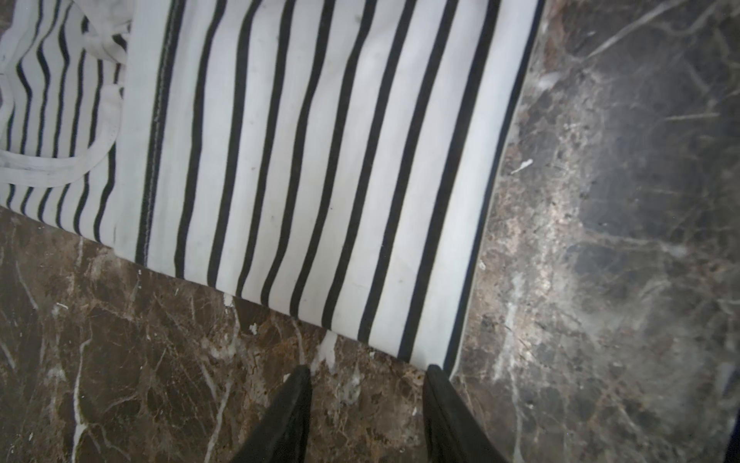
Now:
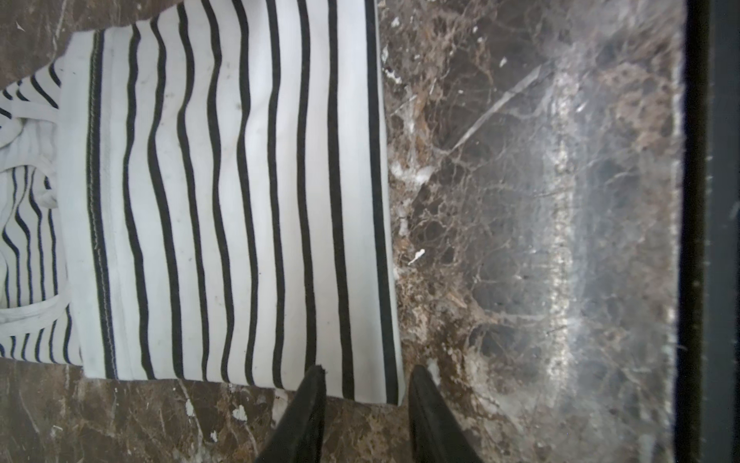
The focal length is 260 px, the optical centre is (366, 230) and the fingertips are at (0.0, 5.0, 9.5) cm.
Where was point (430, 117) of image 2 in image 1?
[568, 19]
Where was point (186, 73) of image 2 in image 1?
out of view
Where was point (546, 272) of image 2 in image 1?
[661, 197]
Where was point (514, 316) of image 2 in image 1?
[616, 238]
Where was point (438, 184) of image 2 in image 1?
[563, 93]
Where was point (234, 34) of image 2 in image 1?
out of view
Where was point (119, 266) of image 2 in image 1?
[173, 149]
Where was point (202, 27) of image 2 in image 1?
out of view
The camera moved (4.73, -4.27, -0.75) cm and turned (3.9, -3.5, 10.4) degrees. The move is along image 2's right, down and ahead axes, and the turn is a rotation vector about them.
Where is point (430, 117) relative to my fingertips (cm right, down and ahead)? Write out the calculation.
In image 1: (568, 19)
Lens distortion: small
Without the rotation = (568, 19) rotated by (-3.9, 3.5, -10.4) degrees = (542, 5)
Parallax in x = 542 - 430 = 112 px
Pixels from centre = 542 - 366 = 176 px
Depth = (focal length × move right - pixels from centre × move ahead) / parallax = (260 × 4.73 - 176 × (-0.75)) / 112 = (1229.8 - (-132)) / 112 = 1361.8 / 112 = 12.2 cm
Right of the camera ≈ 3.0 cm
Down from the camera ≈ -4.9 cm
From the fingertips = (right, down, depth) - fingertips = (3.0, -4.9, 12.2) - (0.0, 5.0, 9.5) = (3.0, -9.9, 2.7) cm
Would closing now pinch that exact spot? no
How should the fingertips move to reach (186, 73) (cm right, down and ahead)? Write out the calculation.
In image 1: out of view, so can't triangulate
Depth by eye ≈ 14.9 cm
Right of the camera ≈ -10.4 cm
Down from the camera ≈ -8.5 cm
From the fingertips = (right, down, depth) - fingertips = (-10.4, -8.5, 14.9) - (0.0, 5.0, 9.5) = (-10.4, -13.5, 5.4) cm
Would closing now pinch that exact spot? no
